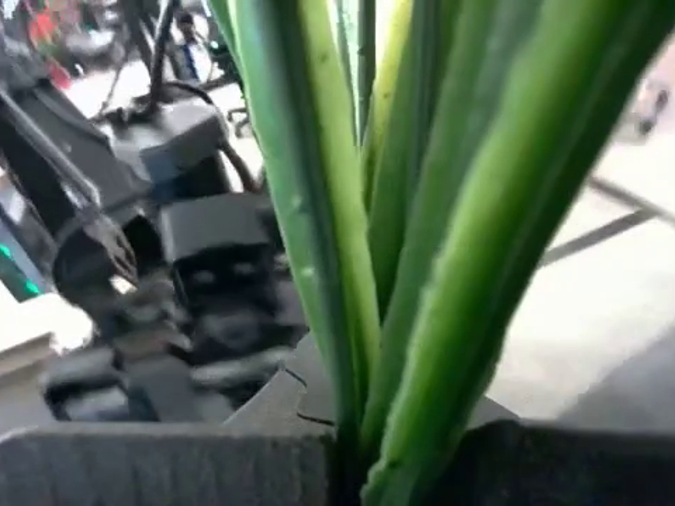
[request] Any idea how far the point at (588, 297) is from the point at (191, 304) (feet)?
[reply] 5.8ft
[request] i need the depth for the point at (191, 304)
In feet, please.
[reply] 0.7ft
[request] Of the point at (166, 359) and the point at (588, 297), is the latter farther from the camera? True or false?
[reply] true
[request] distance from camera to the point at (641, 173) (feet)?
[reply] 7.4ft
